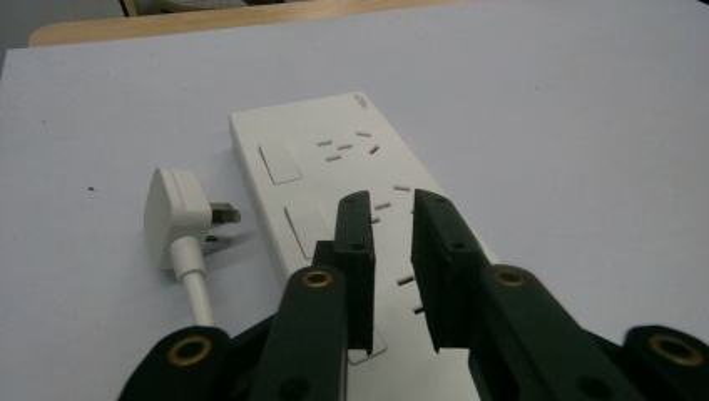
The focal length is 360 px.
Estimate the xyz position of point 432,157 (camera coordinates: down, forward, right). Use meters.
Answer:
(-0.028, 0.234, 0.050)

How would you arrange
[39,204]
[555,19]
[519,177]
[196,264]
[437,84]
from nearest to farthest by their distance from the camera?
[196,264], [39,204], [519,177], [437,84], [555,19]

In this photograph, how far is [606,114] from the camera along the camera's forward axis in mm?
289

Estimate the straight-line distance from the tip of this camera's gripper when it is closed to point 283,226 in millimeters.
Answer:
58

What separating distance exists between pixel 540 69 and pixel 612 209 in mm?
171

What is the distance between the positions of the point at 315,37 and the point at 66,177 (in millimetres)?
228

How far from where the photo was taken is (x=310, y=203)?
0.541 feet

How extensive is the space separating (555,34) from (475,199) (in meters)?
0.292

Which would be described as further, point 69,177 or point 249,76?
point 249,76

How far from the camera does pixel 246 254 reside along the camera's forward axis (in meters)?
0.173

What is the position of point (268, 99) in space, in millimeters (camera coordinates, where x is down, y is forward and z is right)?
(-73, 259, -62)

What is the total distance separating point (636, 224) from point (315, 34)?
292 mm

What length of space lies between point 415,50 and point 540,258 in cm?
22.5

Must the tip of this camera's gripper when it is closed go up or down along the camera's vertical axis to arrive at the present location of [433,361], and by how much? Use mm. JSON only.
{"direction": "down", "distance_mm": 48}

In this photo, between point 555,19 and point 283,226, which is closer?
point 283,226

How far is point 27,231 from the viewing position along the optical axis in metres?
0.170

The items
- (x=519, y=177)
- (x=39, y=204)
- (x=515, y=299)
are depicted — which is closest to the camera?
(x=515, y=299)

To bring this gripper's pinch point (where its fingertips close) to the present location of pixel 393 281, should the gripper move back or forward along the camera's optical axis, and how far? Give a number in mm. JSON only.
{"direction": "forward", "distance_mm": 29}

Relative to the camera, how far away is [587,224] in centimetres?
20.7

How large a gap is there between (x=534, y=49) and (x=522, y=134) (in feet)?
0.506

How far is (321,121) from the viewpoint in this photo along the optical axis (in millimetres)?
208

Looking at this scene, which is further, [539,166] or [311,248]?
[539,166]

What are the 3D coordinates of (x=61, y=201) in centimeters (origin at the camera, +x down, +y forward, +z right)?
(0.0, 18.4, -15.0)

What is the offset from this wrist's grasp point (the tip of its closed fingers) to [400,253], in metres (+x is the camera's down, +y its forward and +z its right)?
(0.014, 0.038, 0.009)

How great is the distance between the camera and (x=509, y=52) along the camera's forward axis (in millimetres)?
348

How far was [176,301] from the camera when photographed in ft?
0.506

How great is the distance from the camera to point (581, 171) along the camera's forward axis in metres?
0.238
